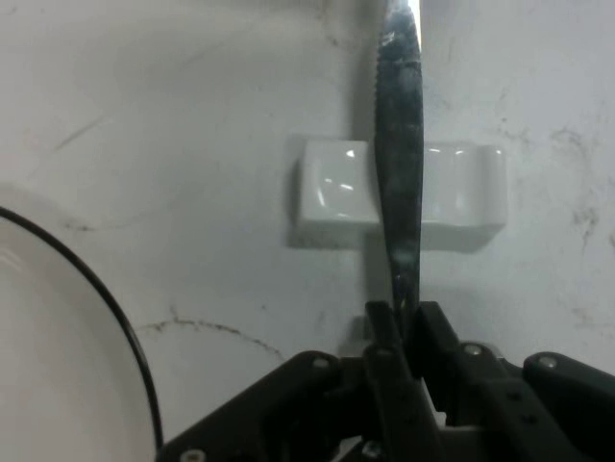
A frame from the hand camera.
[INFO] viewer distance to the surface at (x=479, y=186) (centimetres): 21
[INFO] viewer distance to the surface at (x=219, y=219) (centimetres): 22
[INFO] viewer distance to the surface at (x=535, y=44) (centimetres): 24
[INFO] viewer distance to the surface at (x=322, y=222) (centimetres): 21
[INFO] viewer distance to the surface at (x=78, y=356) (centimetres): 21
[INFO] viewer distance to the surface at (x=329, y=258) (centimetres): 22
